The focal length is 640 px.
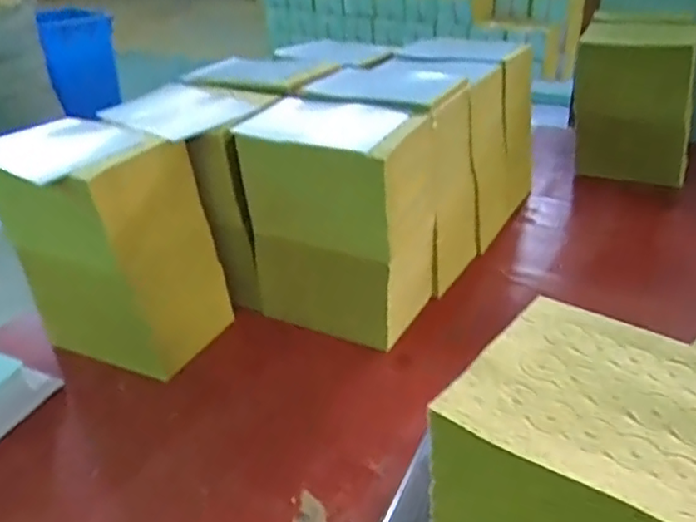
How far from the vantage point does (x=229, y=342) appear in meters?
0.69

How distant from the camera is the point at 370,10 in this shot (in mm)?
2248

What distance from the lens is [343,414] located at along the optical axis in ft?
1.96

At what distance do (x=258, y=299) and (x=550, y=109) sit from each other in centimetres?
125.6

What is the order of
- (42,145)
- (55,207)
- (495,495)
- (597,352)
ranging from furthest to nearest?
(42,145), (55,207), (597,352), (495,495)

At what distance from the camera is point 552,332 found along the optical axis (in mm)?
330

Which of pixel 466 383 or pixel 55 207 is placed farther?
pixel 55 207

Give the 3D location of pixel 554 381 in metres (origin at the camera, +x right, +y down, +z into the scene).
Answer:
(0.097, 0.057, 0.297)

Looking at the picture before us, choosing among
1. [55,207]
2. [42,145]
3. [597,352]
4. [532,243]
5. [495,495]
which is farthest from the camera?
[532,243]

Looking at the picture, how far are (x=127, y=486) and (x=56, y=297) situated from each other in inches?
8.35

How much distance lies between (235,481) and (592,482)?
35.0 centimetres

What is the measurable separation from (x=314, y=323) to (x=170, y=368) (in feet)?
0.51

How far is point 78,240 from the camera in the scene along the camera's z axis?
0.58m

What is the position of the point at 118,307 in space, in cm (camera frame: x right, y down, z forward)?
(-21.5, 4.3, 61.0)

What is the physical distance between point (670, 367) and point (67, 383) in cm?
55.3

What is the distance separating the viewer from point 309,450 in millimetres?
554

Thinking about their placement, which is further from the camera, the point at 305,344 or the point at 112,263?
the point at 305,344

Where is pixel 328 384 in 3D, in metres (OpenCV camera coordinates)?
(-0.019, 0.124, 0.640)

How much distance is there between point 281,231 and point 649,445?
44.3 cm

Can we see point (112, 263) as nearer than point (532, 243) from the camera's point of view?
Yes

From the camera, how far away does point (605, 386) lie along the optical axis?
294mm

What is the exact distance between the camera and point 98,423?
59.6 centimetres

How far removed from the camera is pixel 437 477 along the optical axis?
0.29 m
